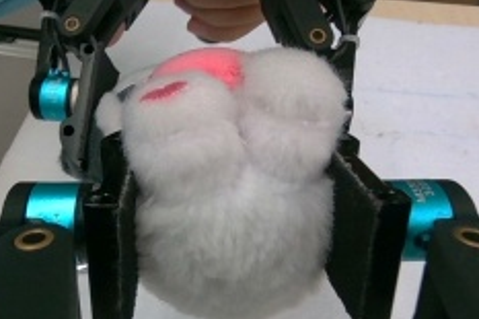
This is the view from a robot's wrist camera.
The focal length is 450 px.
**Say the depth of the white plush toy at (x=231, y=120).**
9.7 cm.

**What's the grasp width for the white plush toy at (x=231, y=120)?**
3.8 cm.

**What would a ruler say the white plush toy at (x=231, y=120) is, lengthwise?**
5.7 cm.

